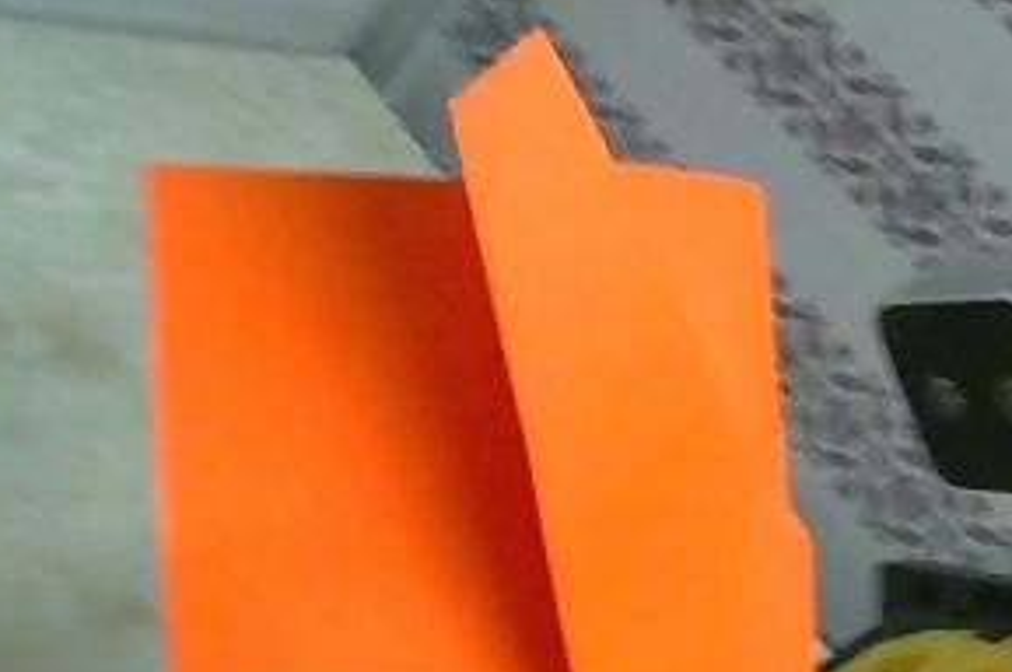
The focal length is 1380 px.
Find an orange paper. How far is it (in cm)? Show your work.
Pixel: (470, 460)
Endpoints: (167, 593), (808, 568)
Size in pixels = sqrt((808 - 167)^2 + (593 - 568)^2) = 641 px
True size ≈ 9.4 cm
Depth = focal length * true size / size in pixels = 1380 * 9.4 / 641 = 20.2 cm
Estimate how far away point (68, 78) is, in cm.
71.1
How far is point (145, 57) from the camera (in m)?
0.77
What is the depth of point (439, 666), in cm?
19.3
